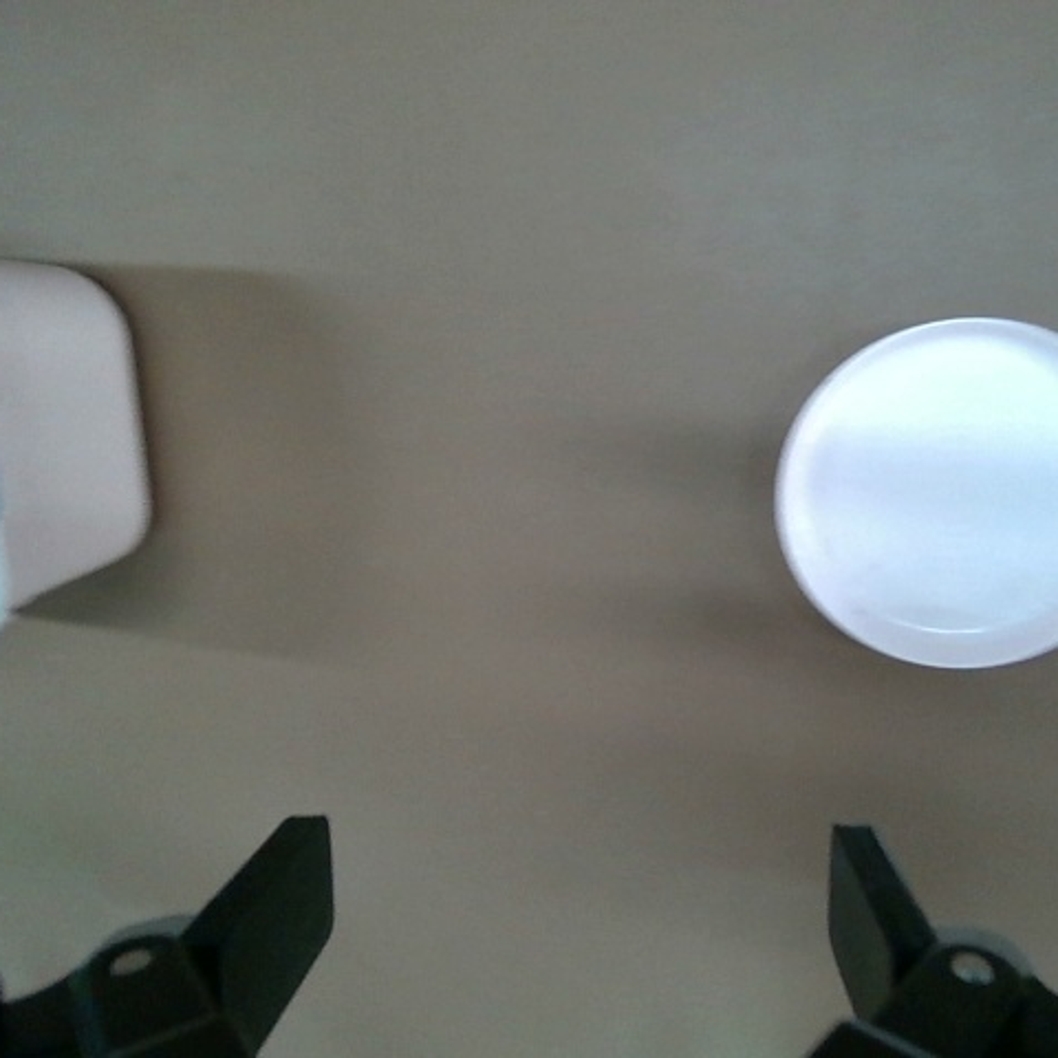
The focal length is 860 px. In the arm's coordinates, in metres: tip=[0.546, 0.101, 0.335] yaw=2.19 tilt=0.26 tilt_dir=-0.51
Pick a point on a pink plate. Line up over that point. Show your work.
Pink plate: pixel (973, 488)
Where the gripper would land: (761, 506)
Gap right in the picture ≈ 0.111 m
Gap up in the picture ≈ 0.015 m
Picture right, in the arm's axes = (cos(yaw), sin(yaw)) = (cos(2.19), sin(2.19)) = (-0.580, 0.814)
Picture up, in the arm's axes = (-sin(yaw), cos(yaw)) = (-0.814, -0.580)
Move = gap right · picture right + gap up · picture up = 0.111 · (-0.580, 0.814) + 0.015 · (-0.814, -0.580) = (-0.077, 0.082) m
Target = tip + move = (0.546, 0.101) + (-0.077, 0.082) = (0.469, 0.183) m
Distance to move = √((-0.077)² + 0.082²) = 0.112 m
Already lined up (within 0.02 m)? 0.112 ≥ 0.02, so no
